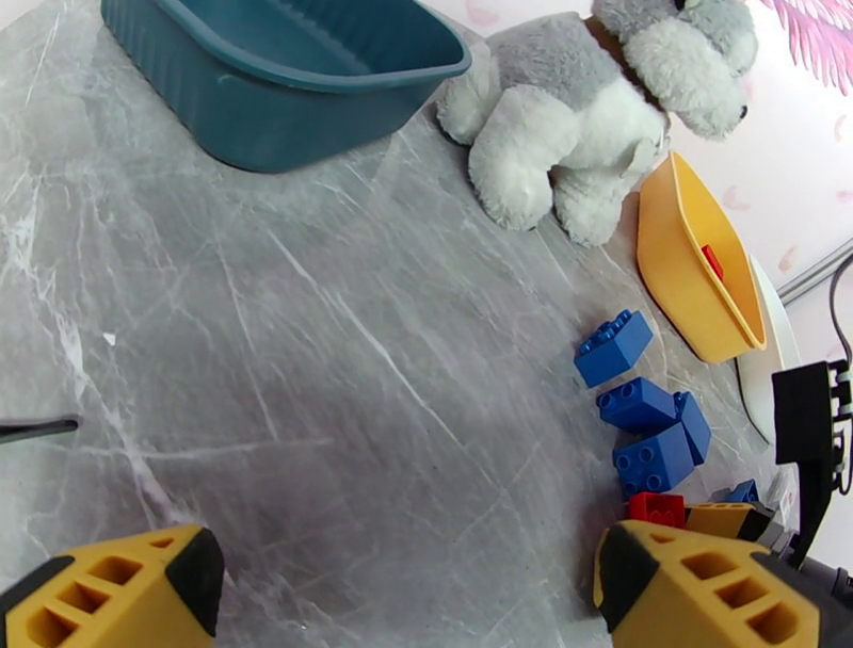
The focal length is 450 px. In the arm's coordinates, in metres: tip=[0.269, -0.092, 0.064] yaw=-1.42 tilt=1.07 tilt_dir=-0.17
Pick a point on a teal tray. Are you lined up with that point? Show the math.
Teal tray: at (277, 96)
Going straight down, the gripper lands at: (331, 554)
Error right in the image ≈ -0.055 m
Error up in the image ≈ 0.139 m
Image right, in the arm's axes = (cos(yaw), sin(yaw)) = (cos(-1.42), sin(-1.42)) = (0.150, -0.989)
Image up, in the arm's axes = (-sin(yaw), cos(yaw)) = (0.989, 0.150)
Move = error right * image right + error up * image up = -0.055 * (0.150, -0.989) + 0.139 * (0.989, 0.150) = (0.129, 0.075) m
Goal = tip + move = (0.269, -0.092) + (0.129, 0.075) = (0.398, -0.017) m
Length of the move = sqrt(0.129^2 + 0.075^2) = 0.149 m
Lined up (within 0.02 m)? 0.149 >= 0.02, so no
